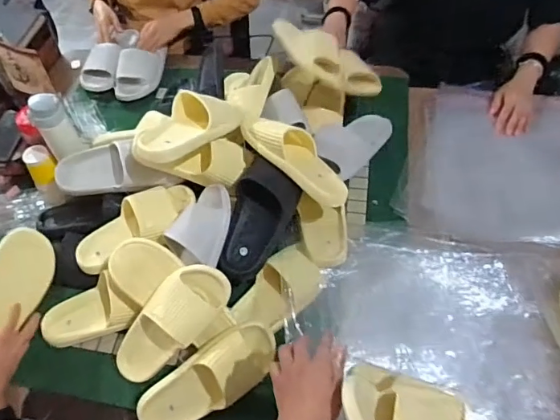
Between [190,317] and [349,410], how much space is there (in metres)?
0.296

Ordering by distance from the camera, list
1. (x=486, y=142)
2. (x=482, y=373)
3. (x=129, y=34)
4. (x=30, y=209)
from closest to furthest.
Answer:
(x=482, y=373), (x=30, y=209), (x=486, y=142), (x=129, y=34)

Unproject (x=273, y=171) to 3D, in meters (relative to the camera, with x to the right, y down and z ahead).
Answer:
(-0.015, -0.069, 0.842)

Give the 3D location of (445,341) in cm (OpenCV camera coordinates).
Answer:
(26.1, 21.2, 76.5)

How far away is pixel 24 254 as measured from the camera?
0.746 meters

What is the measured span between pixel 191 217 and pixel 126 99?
491 millimetres

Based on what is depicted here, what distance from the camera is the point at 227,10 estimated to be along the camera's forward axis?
1202 millimetres

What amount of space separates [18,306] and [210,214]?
35.9 centimetres

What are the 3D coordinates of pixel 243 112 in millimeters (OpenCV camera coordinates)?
(-75, -193, 928)

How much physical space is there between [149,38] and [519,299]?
0.978 meters

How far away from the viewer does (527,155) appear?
1.000m

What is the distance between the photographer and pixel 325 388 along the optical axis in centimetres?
52.1

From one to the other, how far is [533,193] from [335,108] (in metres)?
0.432

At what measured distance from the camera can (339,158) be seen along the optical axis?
95.0cm

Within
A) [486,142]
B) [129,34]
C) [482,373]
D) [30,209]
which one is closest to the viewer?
[482,373]

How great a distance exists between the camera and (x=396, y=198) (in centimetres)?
92.6

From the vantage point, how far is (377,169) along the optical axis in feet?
3.224

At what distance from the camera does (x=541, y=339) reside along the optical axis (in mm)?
765

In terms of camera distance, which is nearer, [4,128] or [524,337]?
[524,337]

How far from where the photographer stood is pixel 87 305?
2.665ft

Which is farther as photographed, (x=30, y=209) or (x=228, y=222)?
(x=30, y=209)

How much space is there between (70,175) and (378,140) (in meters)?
0.601
